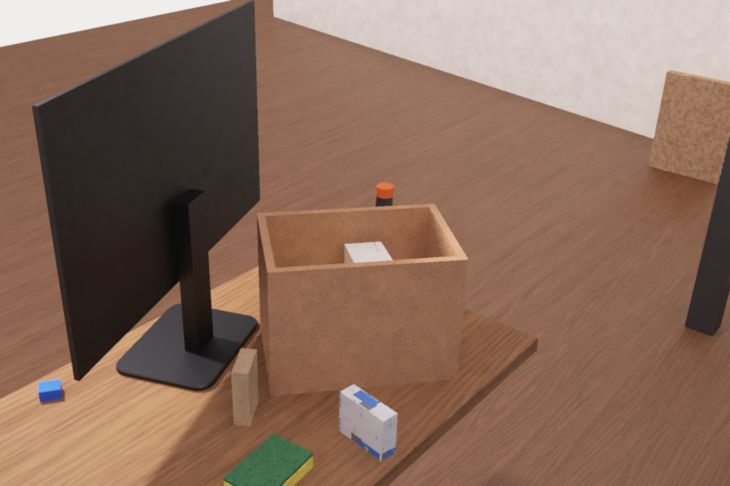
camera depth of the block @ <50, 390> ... 1.31m
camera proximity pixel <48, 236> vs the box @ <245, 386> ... The box @ <245, 386>
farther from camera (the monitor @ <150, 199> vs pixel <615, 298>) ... Pixel <615, 298>
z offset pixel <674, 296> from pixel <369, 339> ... 1.74m
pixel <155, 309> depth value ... 2.89m
